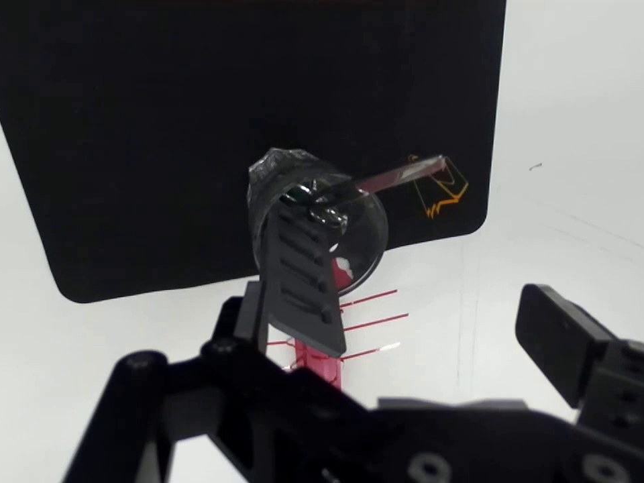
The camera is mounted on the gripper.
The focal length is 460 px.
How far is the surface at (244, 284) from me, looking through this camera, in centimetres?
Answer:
39.0 centimetres.
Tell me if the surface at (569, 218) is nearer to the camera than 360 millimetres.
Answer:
No.
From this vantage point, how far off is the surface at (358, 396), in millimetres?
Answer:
478 millimetres.
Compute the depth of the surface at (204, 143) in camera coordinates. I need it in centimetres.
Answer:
33.7 centimetres.
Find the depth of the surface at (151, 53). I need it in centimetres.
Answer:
30.5 centimetres.
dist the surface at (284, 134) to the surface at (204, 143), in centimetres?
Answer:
6.0 centimetres.
